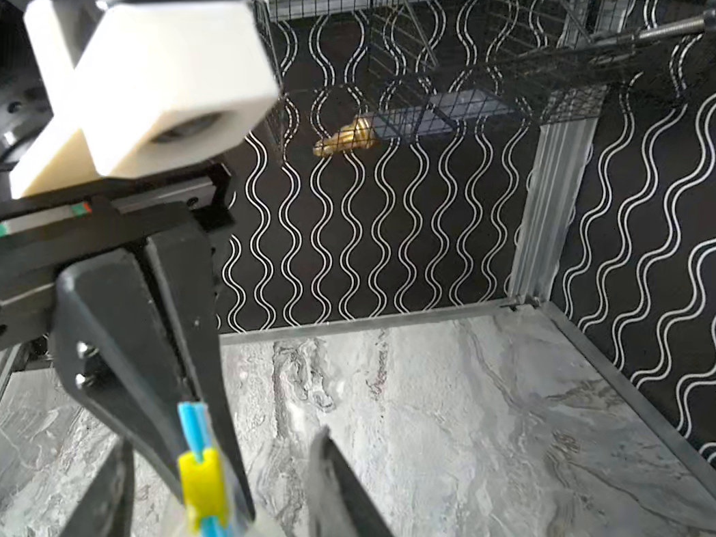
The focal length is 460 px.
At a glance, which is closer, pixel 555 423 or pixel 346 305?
pixel 555 423

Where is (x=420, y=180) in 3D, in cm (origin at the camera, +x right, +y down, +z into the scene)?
(7.4, -10.9, 63.4)

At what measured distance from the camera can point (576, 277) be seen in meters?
0.71

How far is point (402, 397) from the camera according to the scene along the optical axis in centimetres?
57.5

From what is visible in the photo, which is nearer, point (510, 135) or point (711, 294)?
point (711, 294)

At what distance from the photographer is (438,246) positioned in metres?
0.70

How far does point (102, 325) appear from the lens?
11.7 centimetres

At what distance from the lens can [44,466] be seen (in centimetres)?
44.5

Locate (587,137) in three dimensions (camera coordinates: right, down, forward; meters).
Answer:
(0.257, -0.150, 0.629)

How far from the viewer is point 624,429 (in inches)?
22.68

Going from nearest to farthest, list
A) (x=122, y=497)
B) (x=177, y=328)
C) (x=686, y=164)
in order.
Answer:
(x=122, y=497) < (x=177, y=328) < (x=686, y=164)

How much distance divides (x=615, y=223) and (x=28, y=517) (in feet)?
2.30

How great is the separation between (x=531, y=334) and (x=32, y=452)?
1.991ft

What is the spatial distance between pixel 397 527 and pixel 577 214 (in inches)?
16.76

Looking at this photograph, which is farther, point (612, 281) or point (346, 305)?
point (346, 305)

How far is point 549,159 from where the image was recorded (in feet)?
2.14

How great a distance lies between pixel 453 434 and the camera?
547mm

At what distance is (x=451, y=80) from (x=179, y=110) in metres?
0.55

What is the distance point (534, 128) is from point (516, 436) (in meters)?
0.34

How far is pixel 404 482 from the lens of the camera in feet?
1.64

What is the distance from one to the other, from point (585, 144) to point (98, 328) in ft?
2.09

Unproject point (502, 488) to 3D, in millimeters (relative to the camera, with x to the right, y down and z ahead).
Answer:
(120, 186, 510)

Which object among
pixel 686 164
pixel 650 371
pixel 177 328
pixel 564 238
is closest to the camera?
pixel 177 328
